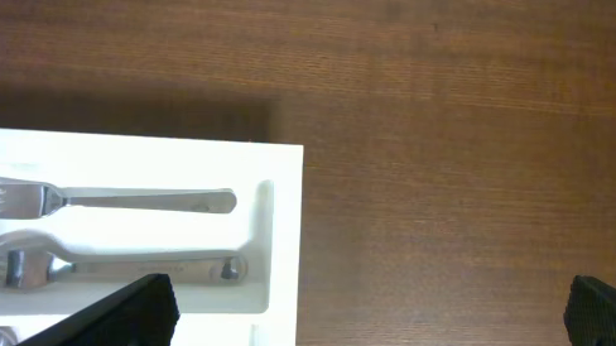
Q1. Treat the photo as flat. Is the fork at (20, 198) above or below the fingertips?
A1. Above.

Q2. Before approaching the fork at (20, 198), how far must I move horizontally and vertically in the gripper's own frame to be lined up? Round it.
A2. 25 cm to the left / 9 cm down.

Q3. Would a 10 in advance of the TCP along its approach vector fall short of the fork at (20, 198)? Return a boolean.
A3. False

